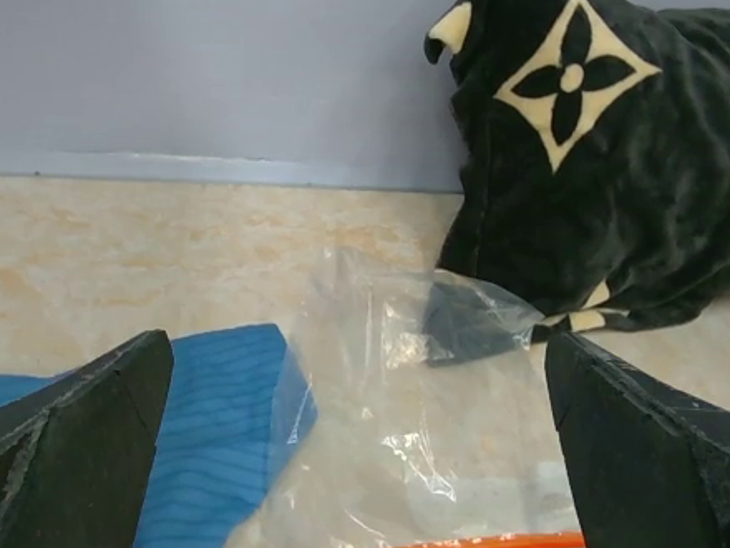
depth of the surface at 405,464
50.3cm
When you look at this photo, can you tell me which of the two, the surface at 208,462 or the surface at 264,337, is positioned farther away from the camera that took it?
the surface at 264,337
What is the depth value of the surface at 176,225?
66.0cm
